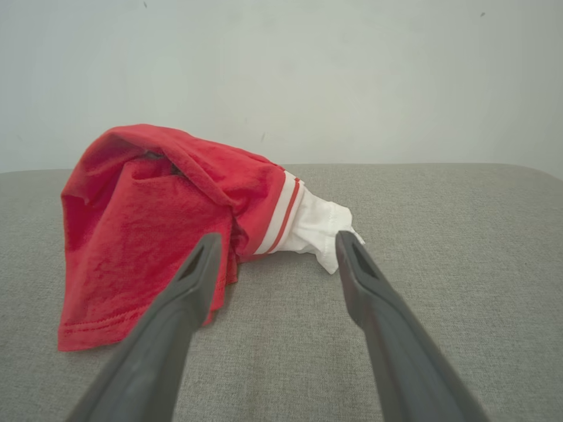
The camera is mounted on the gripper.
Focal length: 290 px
What's the depth to the surface at column 270, row 228? Use centimeters. Round it. Format: JSON
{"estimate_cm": 21}

How far is the surface at column 200, row 404 from me, looking through this camera? Use centimeters. Round it. Format: JSON
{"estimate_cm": 16}

Check which of the surface at column 240, row 111 and the surface at column 210, row 262 is farther from the camera. Format: JSON
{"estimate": "surface at column 240, row 111"}

Estimate how far from the lens the surface at column 1, row 198 is. Use centimeters. Round it. Format: JSON
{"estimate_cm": 42}

